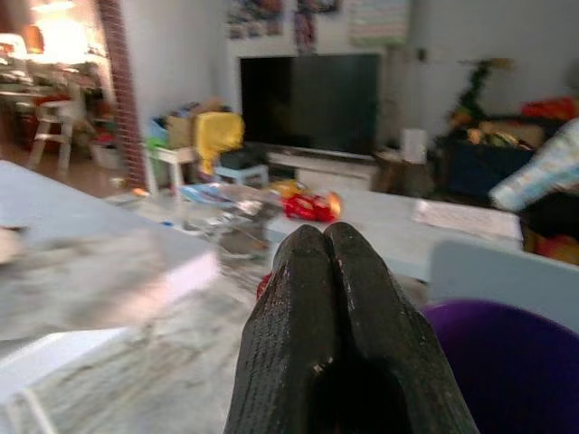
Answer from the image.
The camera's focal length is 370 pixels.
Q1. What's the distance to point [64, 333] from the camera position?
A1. Around 34.2 cm.

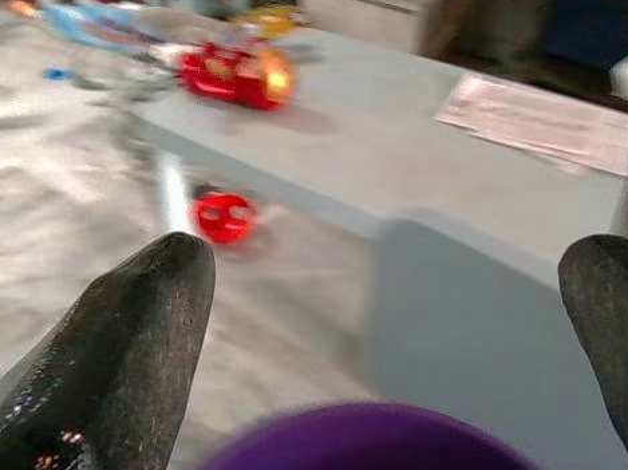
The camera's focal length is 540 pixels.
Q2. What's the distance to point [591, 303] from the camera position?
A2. Around 9.0 cm.

